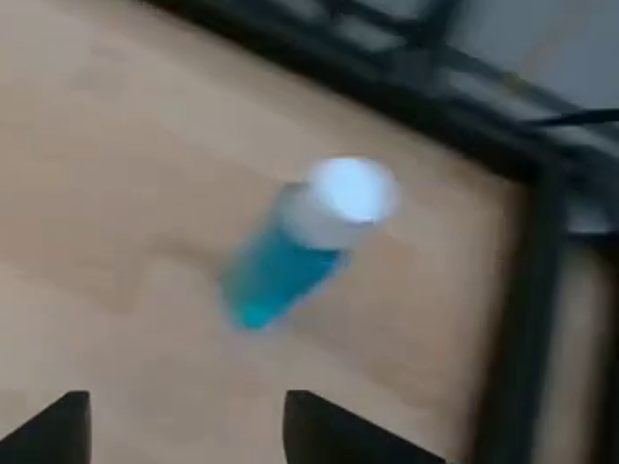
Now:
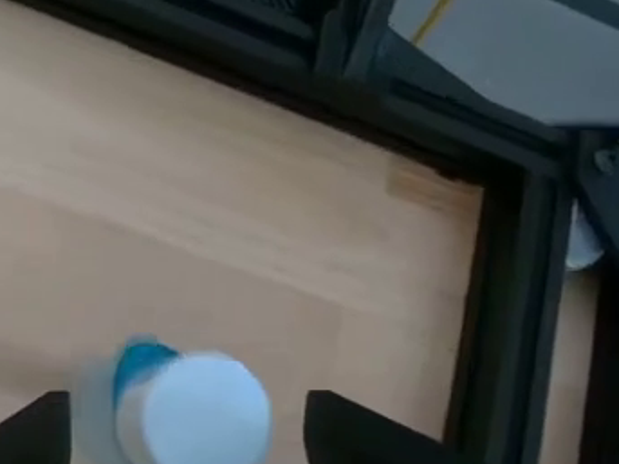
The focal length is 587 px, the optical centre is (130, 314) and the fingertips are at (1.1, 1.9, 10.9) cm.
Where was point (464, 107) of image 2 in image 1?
[502, 120]
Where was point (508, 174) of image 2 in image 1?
[531, 170]
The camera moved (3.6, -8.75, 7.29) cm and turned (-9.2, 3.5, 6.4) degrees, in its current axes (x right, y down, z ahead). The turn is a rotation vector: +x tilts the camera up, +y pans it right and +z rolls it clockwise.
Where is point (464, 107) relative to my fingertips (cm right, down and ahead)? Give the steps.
Same point in image 1: (502, 120)
Lens distortion: small
With the camera's turn undone = (502, 120) rotated by (9.2, -3.5, -6.4) degrees = (449, -23)
Parallax in y = -23 - 107 = -130 px
Pixels from centre = -23 - 314 = -337 px
Depth = (focal length * move down - pixels from centre * move ahead) / parallax = (587 * (-8.75) - (-337) * 7.29) / (-130) = (-5136.25 - (-2456.73)) / (-130) = -2679.52 / (-130) = 20.6 cm
Right of the camera = (x - centre x) * depth / focal length = (464 - 130) * 20.6 / 587 = 11.7 cm
Down from the camera = (y - centre y) * depth / focal length = (107 - 314) * 20.6 / 587 = -7.3 cm
Offset = (right, down, depth) - fingertips = (11.7, -7.3, 20.6) - (1.1, 1.9, 10.9) = (10.6, -9.2, 9.7) cm
Between the fingers? no
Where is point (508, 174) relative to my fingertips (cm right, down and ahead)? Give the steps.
Same point in image 1: (531, 170)
Lens distortion: small
With the camera's turn undone = (531, 170) rotated by (9.2, -3.5, -6.4) degrees = (478, 29)
Parallax in y = 29 - 174 = -145 px
Pixels from centre = 29 - 314 = -285 px
Depth = (focal length * move down - pixels from centre * move ahead) / parallax = (587 * (-8.75) - (-285) * 7.29) / (-145) = (-5136.25 - (-2077.65)) / (-145) = -3058.6 / (-145) = 21.1 cm
Right of the camera = (x - centre x) * depth / focal length = (508 - 130) * 21.1 / 587 = 13.6 cm
Down from the camera = (y - centre y) * depth / focal length = (174 - 314) * 21.1 / 587 = -5.0 cm
Offset = (right, down, depth) - fingertips = (13.6, -5.0, 21.1) - (1.1, 1.9, 10.9) = (12.5, -6.9, 10.2) cm
Between the fingers? no
